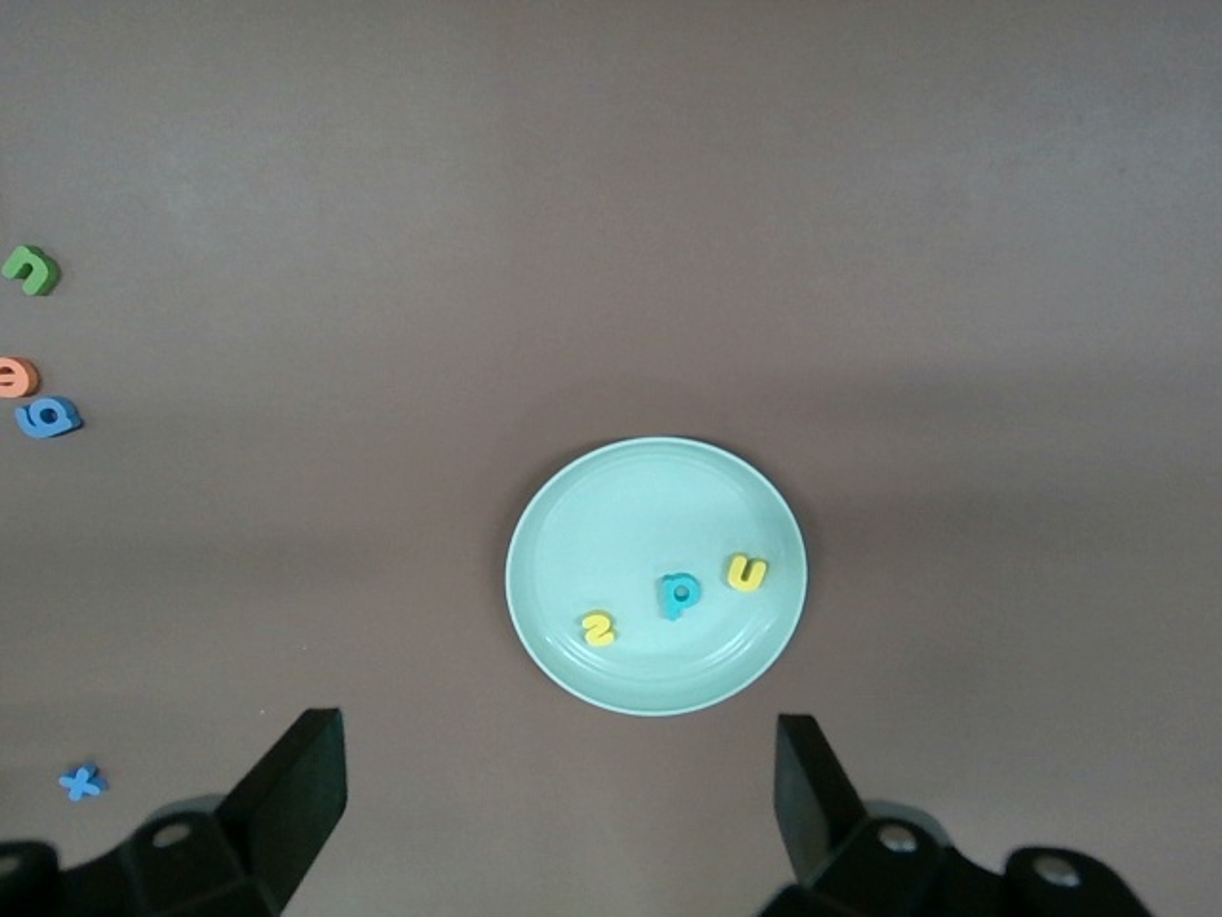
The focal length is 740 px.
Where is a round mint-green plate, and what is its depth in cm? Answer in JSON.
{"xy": [642, 511], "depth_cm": 49.5}
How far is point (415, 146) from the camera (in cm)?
44.1
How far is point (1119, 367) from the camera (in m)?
0.475
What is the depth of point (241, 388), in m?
0.478
